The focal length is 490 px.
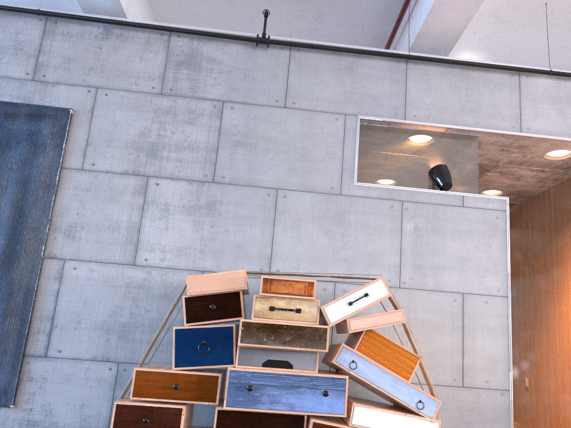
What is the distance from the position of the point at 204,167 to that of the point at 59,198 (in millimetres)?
1105

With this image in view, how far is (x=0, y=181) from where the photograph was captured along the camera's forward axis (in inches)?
144

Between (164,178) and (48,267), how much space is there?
1.05 m

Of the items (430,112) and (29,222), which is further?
(430,112)

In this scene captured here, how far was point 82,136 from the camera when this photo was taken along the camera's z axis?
3843mm

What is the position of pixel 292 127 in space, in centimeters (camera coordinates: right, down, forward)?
(-11, -79, 401)

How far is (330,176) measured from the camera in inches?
155

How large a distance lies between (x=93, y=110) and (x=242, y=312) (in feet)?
7.04

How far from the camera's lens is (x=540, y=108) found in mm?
4243

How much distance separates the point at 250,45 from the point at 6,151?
207 cm

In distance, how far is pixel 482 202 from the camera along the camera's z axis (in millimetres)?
4005

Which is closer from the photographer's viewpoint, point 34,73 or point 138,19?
point 34,73

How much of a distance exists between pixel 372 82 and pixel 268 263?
176 centimetres

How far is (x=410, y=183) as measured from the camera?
4104mm

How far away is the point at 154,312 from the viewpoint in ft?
11.8

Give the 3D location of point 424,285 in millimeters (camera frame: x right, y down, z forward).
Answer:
(912, 469, 3809)

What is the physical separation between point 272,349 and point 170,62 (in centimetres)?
252

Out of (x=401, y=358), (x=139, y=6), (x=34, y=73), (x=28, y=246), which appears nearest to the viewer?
(x=401, y=358)

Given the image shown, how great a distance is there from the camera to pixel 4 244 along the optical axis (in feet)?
11.7

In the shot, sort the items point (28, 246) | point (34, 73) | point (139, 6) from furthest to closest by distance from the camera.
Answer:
point (139, 6) > point (34, 73) > point (28, 246)

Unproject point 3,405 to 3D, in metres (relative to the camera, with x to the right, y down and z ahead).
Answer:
(-2.05, 1.23, 3.35)

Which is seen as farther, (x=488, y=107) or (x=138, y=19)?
(x=138, y=19)

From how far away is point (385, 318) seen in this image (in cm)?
295
